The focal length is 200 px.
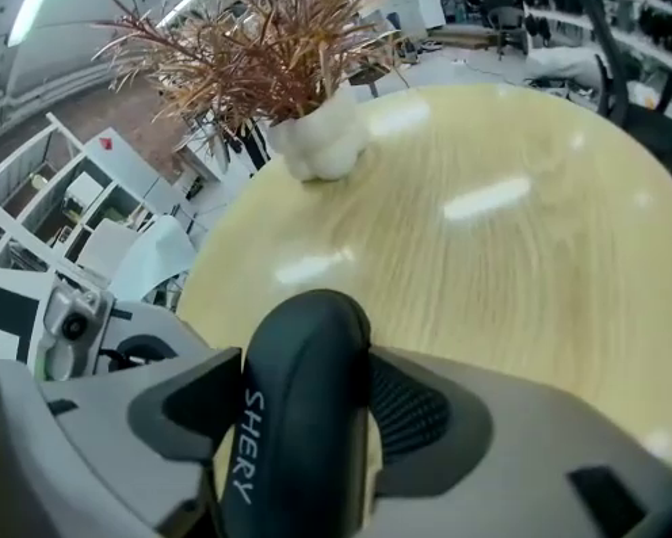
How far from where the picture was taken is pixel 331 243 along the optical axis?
0.180 meters

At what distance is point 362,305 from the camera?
143 mm

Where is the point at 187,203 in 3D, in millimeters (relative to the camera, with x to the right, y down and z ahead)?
(-1862, -801, 2072)

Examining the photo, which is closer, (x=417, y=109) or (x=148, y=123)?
(x=417, y=109)

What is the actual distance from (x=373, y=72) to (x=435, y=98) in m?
1.958

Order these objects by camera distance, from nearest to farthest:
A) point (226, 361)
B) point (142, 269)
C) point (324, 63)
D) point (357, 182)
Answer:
point (226, 361), point (324, 63), point (357, 182), point (142, 269)

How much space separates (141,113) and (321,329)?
3.854 meters

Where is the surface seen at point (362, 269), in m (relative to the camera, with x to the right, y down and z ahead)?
(0.020, 0.000, 0.156)

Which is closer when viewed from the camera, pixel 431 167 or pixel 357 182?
pixel 431 167

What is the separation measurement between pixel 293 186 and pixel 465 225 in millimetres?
202

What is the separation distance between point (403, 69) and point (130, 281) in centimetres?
350.5

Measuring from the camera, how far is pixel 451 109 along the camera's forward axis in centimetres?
20.1

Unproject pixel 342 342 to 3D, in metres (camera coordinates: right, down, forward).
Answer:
(0.003, 0.036, 0.100)

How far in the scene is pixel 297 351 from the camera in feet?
0.292

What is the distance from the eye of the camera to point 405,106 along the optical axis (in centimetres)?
24.1

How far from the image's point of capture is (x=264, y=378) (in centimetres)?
8.1

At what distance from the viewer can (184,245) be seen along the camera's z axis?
663mm

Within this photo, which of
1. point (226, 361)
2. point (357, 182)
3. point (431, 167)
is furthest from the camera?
point (357, 182)

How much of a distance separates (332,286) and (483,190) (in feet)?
0.472

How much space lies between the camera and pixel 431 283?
13.1cm

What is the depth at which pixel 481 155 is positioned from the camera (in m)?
0.157

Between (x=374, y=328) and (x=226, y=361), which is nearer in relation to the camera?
(x=226, y=361)
